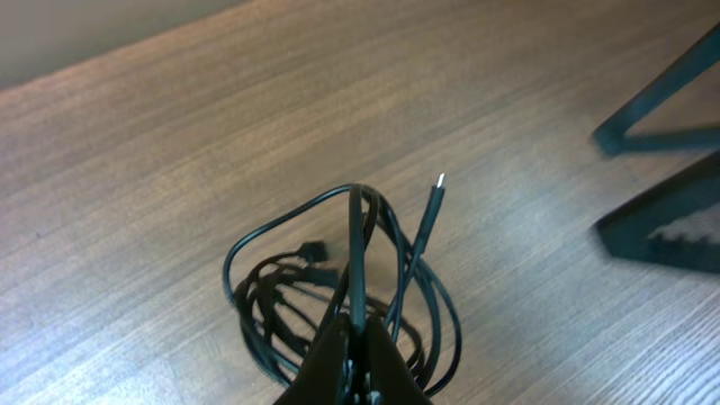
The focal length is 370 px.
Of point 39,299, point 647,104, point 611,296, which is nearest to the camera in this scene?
point 647,104

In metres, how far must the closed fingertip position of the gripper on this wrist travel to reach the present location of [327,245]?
0.23

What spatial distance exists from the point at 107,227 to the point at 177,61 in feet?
0.56

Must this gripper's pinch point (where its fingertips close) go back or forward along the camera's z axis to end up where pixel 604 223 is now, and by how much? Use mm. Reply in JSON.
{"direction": "forward", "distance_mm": 27}

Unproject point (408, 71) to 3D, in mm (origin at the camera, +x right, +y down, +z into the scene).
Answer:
(52, -141, 389)

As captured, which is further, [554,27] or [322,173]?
[554,27]

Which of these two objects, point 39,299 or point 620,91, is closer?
point 39,299

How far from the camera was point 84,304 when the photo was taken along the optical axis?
0.941ft

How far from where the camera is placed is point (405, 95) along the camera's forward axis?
38.0 centimetres

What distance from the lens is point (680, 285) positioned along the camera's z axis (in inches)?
14.20

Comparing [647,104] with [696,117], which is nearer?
[647,104]

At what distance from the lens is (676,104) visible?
427 millimetres

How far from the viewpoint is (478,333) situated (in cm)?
32.2

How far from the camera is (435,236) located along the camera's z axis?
0.34 metres

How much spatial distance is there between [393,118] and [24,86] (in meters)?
0.34

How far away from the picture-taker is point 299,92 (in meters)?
0.36

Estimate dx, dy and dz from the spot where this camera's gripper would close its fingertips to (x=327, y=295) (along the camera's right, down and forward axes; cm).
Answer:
(-2.7, 4.5, 21.6)

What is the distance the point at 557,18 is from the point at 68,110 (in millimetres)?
537

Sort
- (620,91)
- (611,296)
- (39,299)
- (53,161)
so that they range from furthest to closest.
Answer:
(620,91)
(611,296)
(53,161)
(39,299)

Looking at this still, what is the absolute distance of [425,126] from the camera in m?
0.37

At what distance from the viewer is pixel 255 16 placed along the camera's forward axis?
1.255 ft

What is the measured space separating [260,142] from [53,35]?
20.1 centimetres

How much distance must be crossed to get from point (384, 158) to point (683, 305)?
0.33 m

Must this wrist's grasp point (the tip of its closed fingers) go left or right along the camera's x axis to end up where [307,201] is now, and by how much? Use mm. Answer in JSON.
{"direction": "left", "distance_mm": 47}

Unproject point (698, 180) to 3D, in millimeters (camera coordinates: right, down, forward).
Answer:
(94, -6, 100)

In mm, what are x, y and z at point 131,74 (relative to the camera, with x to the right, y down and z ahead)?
(-220, -123, 346)

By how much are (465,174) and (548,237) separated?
10.2 cm
